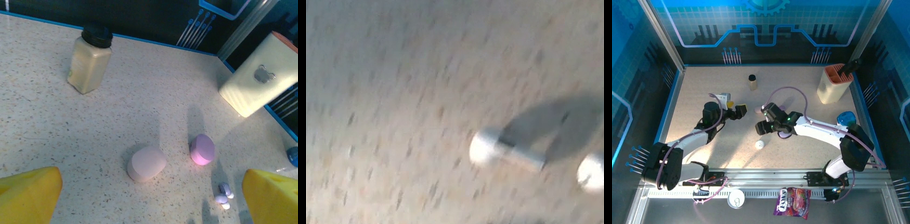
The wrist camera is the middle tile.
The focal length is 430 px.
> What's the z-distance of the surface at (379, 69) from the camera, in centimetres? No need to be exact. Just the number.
21
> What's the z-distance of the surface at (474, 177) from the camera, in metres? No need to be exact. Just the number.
0.19
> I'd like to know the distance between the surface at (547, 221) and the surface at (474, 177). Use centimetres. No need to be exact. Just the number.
4
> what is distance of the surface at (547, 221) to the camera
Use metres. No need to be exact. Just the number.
0.18
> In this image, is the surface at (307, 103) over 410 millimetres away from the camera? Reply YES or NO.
NO.
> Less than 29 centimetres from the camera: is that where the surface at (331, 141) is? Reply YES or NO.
YES.
